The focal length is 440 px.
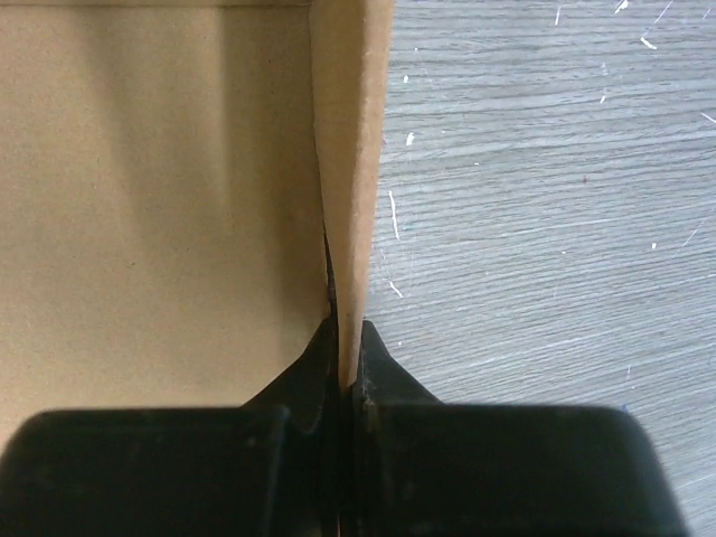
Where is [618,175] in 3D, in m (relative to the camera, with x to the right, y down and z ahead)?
(0.103, -0.038, 0.168)

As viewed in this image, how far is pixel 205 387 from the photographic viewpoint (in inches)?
5.72

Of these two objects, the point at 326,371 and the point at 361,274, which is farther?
the point at 361,274

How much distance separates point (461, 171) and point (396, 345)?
6.6 centimetres

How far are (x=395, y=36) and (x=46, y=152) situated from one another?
0.328 feet

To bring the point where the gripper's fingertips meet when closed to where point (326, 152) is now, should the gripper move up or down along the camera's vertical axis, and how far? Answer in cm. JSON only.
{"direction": "up", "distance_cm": 5.4}

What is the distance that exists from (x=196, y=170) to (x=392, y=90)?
63mm

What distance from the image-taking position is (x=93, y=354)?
131mm

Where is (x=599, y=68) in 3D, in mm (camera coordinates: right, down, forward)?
(86, -71, 151)

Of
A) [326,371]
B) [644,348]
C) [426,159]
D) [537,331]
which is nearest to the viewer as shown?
[326,371]

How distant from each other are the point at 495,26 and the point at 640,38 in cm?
5.9

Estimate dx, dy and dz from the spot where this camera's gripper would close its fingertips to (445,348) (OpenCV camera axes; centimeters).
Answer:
(3.9, 1.1, 2.1)

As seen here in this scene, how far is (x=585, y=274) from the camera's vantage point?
180mm

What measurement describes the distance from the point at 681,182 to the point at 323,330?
0.16 m

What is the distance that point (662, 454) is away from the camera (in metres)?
0.24

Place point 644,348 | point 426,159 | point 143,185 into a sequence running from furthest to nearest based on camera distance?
point 644,348
point 426,159
point 143,185

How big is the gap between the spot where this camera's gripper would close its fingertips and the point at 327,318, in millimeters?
7

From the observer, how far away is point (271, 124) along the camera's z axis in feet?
0.41

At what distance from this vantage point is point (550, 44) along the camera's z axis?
14.3 centimetres

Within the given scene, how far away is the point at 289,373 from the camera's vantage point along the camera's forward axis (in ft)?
0.32

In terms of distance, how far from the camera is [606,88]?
0.15 m

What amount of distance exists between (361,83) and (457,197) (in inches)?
1.98

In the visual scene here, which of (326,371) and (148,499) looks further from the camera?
(326,371)

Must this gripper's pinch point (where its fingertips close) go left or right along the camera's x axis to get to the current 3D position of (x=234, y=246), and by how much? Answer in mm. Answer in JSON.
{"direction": "left", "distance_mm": 33}

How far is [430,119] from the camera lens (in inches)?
5.46

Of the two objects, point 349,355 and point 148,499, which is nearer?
point 148,499

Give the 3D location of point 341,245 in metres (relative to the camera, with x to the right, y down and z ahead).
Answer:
(-0.003, -0.009, 0.140)
